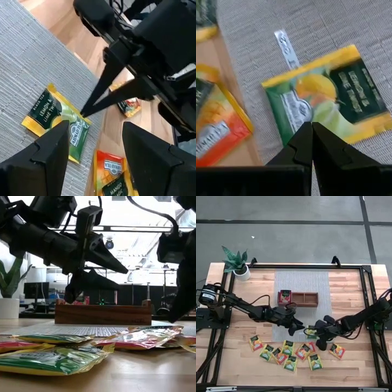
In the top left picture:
To be level with the green-and-yellow tea packet seen at [56, 117], the gripper must still advance 0.084 m.
To reach the green-and-yellow tea packet seen at [56, 117], the hand has to go left.
